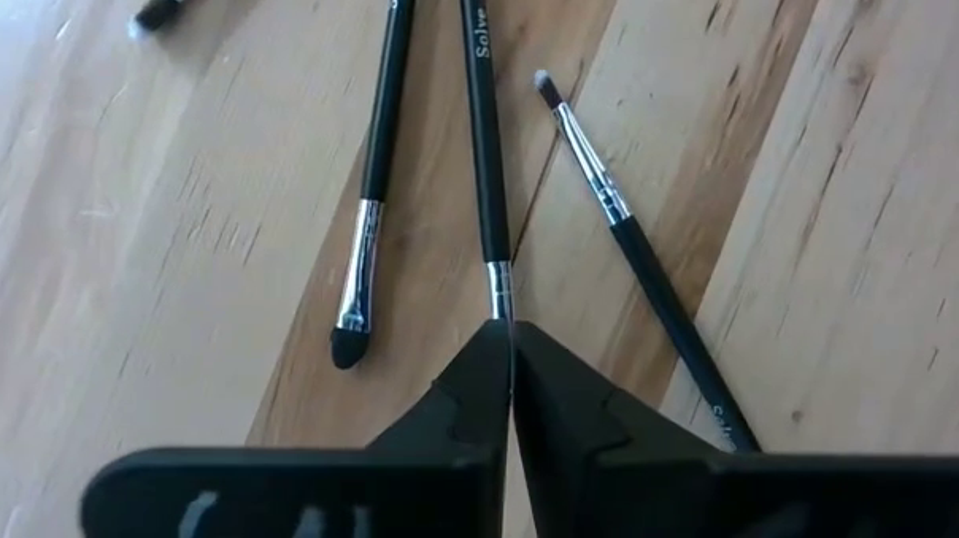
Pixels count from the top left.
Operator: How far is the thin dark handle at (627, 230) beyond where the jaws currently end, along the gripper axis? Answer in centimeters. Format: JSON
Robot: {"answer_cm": 1.7}
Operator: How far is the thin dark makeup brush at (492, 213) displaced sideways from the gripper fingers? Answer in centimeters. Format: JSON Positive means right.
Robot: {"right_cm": -0.5}
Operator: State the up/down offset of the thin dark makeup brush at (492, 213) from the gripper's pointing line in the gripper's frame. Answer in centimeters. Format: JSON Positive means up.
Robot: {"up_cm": 2.5}
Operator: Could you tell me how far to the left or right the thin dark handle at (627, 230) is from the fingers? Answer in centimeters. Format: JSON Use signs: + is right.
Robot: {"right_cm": 2.6}
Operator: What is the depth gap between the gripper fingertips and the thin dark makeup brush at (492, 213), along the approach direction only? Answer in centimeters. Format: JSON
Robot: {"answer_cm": 1.8}
